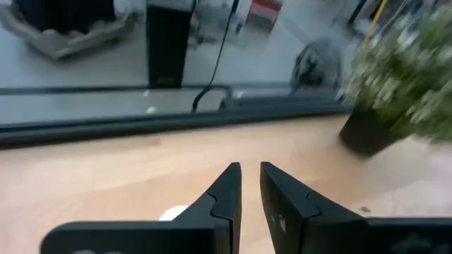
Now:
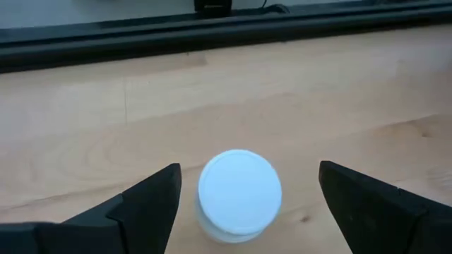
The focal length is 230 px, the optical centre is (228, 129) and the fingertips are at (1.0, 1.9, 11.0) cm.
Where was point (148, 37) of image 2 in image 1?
[115, 125]
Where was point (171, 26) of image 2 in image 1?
[133, 118]
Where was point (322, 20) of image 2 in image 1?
[245, 115]
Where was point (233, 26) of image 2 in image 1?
[182, 118]
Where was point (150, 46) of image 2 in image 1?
[116, 131]
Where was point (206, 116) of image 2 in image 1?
[159, 182]
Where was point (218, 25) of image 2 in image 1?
[171, 117]
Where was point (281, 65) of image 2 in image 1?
[218, 145]
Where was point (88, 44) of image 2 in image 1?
[66, 130]
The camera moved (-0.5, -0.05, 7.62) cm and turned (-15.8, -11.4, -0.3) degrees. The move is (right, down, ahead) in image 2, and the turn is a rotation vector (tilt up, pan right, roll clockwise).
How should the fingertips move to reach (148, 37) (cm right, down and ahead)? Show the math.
Same point in image 1: (115, 125)
Lens distortion: small
Corrected for the turn = (115, 125) rotated by (15.8, 11.4, 0.3) degrees = (164, 62)
Shift in y = 62 - 37 = 25 px
Pixels from centre = 62 - 129 = -67 px
Depth = (focal length · move down - pixels from centre · move ahead) / shift = (230 · (-0.05) - (-67) · 7.62) / 25 = (-11.5 - (-510.54)) / 25 = 499.04 / 25 = 20.0 cm
Right of the camera = (x - centre x) · depth / focal length = (148 - 228) · 20.0 / 230 = -7.0 cm
Down from the camera = (y - centre y) · depth / focal length = (37 - 129) · 20.0 / 230 = -8.0 cm
From the fingertips = (right, down, depth) - fingertips = (-7.0, -8.0, 20.0) - (1.0, 1.9, 11.0) = (-8.0, -9.9, 9.0) cm
If I closed now, would that point be between the fingertips? no
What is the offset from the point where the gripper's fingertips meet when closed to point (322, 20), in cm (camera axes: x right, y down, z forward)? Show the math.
Same point in image 1: (245, 115)
Lens distortion: small, but the parallax is too slight for a reliable depth
Depth ≈ 23.7 cm
Right of the camera ≈ 9.9 cm
Down from the camera ≈ -11.5 cm
From the fingertips = (right, down, depth) - fingertips = (9.9, -11.5, 23.7) - (1.0, 1.9, 11.0) = (8.9, -13.4, 12.7) cm
If I closed now, would that point be between the fingertips? no
